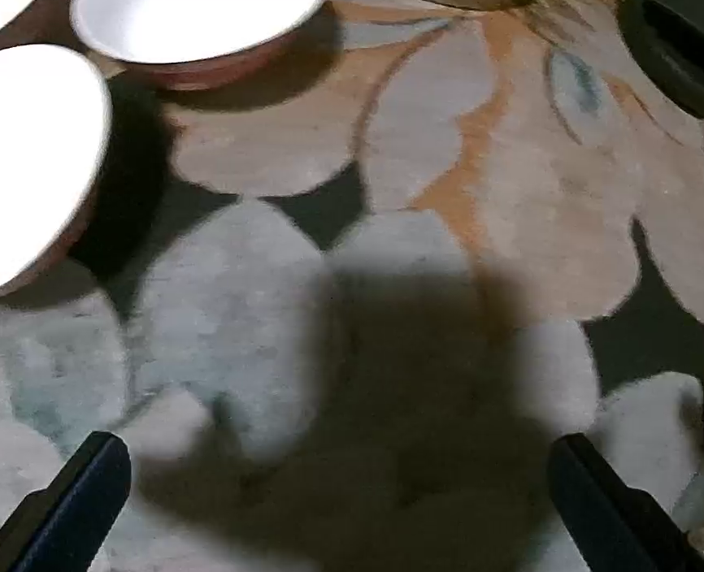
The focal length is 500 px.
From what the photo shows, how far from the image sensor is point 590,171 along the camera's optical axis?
23.4 cm

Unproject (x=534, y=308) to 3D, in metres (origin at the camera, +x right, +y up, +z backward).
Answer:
(0.078, -0.009, -0.205)

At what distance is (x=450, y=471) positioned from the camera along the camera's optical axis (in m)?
0.18

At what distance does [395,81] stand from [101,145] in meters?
0.14

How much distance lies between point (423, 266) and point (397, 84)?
95mm

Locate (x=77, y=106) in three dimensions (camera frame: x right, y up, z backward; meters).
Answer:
(-0.103, 0.069, -0.160)

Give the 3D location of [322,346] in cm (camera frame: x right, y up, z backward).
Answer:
(-1.1, -2.3, -18.7)

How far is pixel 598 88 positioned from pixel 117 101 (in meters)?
0.26

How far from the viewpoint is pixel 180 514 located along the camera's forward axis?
0.524ft

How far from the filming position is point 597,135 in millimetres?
244

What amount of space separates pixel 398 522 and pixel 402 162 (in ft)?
0.49

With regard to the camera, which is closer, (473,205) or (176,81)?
(176,81)

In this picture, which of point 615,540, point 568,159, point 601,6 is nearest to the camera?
point 615,540

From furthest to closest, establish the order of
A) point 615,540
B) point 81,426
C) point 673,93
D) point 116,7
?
point 673,93, point 116,7, point 81,426, point 615,540

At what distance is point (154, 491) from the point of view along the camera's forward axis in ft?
0.53

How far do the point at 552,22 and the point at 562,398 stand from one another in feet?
0.76

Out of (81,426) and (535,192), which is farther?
(535,192)

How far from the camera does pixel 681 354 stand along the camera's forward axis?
21.0cm

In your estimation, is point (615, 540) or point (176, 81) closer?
point (615, 540)

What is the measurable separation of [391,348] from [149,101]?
0.16 metres

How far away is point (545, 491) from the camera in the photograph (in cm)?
18.1

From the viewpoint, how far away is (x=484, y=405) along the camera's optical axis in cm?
18.8

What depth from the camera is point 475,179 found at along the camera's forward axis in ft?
0.72
